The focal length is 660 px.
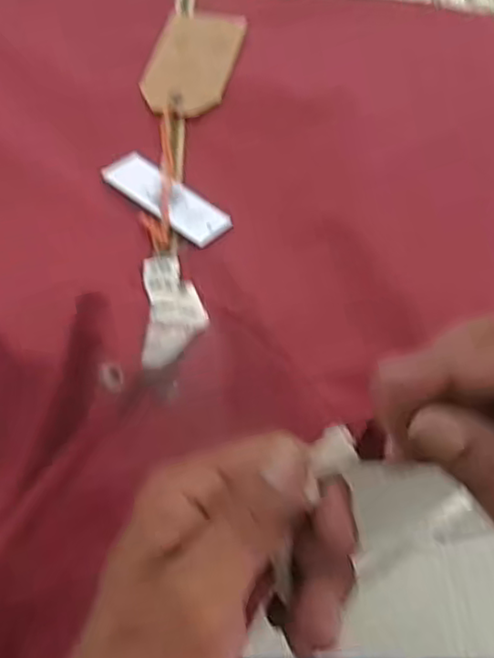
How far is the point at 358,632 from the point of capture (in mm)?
381

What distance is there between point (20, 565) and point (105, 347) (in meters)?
0.11

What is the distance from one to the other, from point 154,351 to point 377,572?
0.18m

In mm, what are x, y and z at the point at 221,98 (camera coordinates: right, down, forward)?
(-17, -158, 441)

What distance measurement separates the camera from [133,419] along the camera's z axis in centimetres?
34.3

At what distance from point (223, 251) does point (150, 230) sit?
46 mm

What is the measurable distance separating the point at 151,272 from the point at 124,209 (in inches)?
2.06

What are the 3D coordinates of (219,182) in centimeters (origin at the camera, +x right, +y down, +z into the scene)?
(-1.8, -9.4, 41.6)

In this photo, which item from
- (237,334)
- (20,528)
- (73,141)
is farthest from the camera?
(73,141)

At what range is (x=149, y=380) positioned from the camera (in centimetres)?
34.9

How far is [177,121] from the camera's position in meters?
0.43

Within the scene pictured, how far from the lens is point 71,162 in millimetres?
404

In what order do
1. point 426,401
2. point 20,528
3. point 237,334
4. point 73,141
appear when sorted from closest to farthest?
1. point 426,401
2. point 20,528
3. point 237,334
4. point 73,141

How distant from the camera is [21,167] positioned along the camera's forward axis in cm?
39.0

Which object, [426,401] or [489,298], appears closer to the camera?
[426,401]

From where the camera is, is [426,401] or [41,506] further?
[41,506]

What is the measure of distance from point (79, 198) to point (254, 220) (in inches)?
4.23

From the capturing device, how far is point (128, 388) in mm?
343

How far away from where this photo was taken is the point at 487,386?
214 mm

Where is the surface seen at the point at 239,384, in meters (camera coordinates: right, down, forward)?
(-0.005, 0.029, 0.363)

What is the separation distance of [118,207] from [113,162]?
39mm

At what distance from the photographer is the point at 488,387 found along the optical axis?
0.21 metres

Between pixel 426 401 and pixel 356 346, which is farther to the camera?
pixel 356 346
